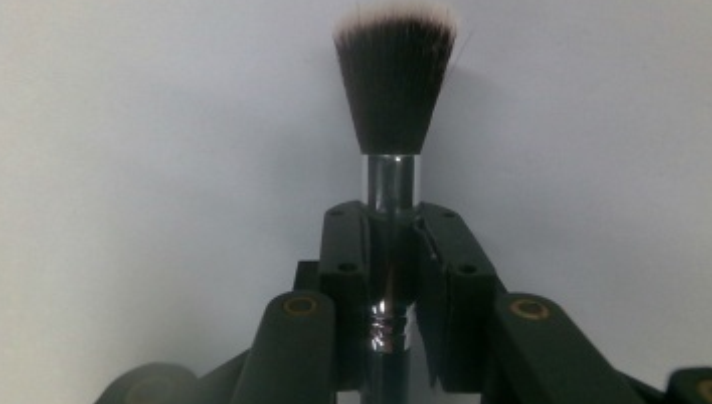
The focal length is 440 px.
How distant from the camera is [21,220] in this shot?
128 millimetres

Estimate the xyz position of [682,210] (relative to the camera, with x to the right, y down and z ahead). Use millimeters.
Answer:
(85, 2, 115)

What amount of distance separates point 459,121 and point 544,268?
1.80 inches

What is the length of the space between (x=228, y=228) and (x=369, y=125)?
0.205 feet

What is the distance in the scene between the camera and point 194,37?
120 mm

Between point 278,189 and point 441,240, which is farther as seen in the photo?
point 278,189

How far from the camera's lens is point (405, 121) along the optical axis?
7.8 centimetres

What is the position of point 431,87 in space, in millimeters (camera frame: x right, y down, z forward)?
(13, -20, 77)

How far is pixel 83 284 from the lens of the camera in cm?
12.9

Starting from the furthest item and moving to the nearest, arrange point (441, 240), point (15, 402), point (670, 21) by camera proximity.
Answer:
point (15, 402), point (670, 21), point (441, 240)

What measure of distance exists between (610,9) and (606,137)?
0.106 feet

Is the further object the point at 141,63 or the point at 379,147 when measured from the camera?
the point at 141,63

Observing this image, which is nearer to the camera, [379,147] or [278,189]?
[379,147]

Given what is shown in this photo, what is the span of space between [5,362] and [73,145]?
0.238 feet

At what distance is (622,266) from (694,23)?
0.209 feet

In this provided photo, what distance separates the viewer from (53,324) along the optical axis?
0.13 meters

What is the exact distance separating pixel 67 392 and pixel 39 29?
0.11 meters

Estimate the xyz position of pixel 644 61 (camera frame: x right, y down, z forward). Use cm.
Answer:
(7.3, -3.6, 11.2)

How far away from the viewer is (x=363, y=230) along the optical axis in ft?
0.26

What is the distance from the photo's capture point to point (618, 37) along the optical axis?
0.369ft

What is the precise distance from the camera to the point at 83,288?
0.422ft

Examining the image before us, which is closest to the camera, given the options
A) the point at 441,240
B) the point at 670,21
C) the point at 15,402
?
the point at 441,240

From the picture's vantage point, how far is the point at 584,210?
0.12 m
